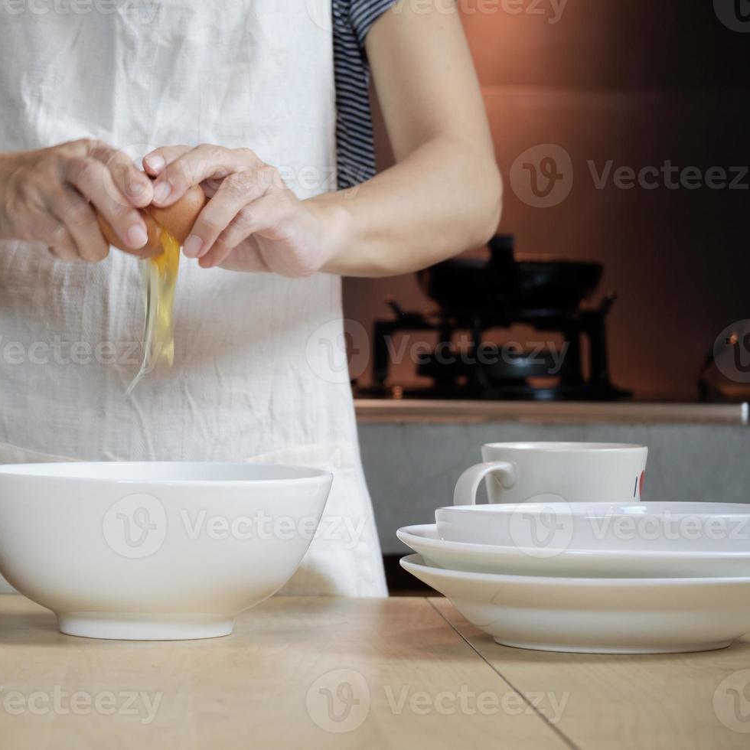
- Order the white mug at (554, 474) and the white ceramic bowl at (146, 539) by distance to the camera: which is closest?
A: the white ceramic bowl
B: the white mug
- A
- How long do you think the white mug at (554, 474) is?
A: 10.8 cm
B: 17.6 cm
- A
